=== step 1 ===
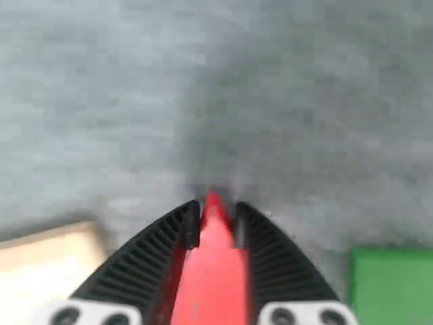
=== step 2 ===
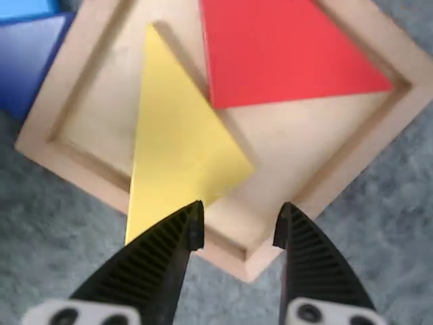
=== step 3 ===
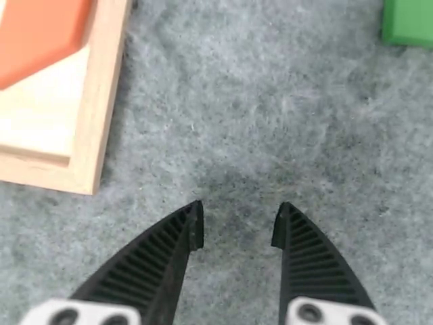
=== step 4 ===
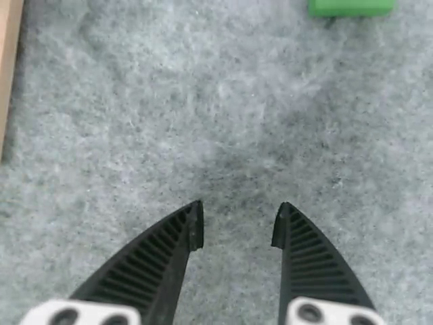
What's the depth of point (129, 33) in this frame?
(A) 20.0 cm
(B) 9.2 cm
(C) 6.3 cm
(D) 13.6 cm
(D) 13.6 cm
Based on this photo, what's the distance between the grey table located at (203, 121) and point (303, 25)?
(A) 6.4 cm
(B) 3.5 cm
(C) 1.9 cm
(A) 6.4 cm
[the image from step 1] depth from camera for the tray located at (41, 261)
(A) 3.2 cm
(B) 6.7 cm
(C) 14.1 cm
(C) 14.1 cm
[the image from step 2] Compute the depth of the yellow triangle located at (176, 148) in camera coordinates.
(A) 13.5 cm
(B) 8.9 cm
(A) 13.5 cm
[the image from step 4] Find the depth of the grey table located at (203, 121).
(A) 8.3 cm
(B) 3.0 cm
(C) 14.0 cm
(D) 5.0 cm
(C) 14.0 cm
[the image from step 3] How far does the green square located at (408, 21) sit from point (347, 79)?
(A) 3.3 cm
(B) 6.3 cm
(A) 3.3 cm
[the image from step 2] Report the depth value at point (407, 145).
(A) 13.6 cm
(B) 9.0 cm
(A) 13.6 cm
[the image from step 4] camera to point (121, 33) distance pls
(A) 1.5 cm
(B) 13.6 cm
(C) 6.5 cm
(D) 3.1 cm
(B) 13.6 cm
